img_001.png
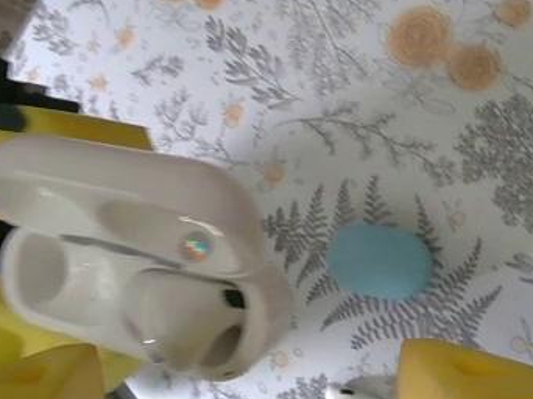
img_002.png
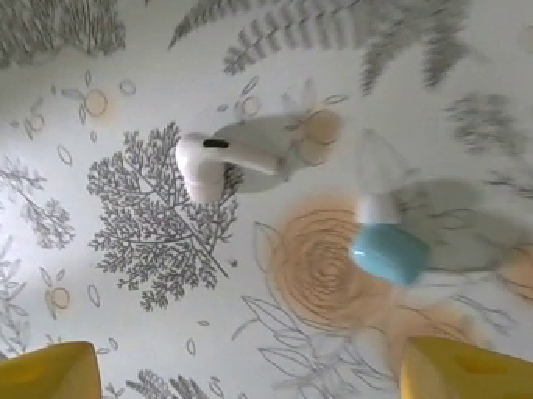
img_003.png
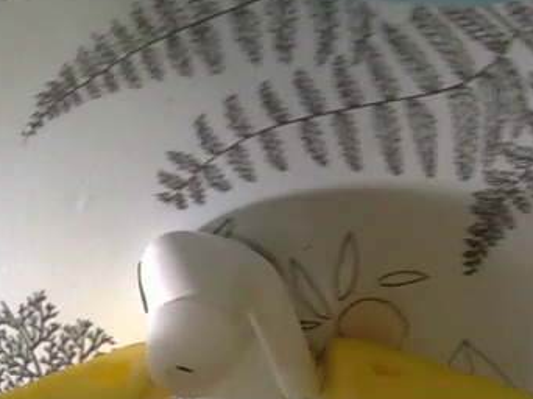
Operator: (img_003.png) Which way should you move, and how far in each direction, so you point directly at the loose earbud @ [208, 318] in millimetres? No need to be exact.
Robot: left 6 mm and up 16 mm
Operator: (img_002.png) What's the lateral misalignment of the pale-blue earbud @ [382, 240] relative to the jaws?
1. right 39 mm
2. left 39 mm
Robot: 1.
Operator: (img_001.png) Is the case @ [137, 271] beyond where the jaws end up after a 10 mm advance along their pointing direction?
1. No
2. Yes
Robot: 2.
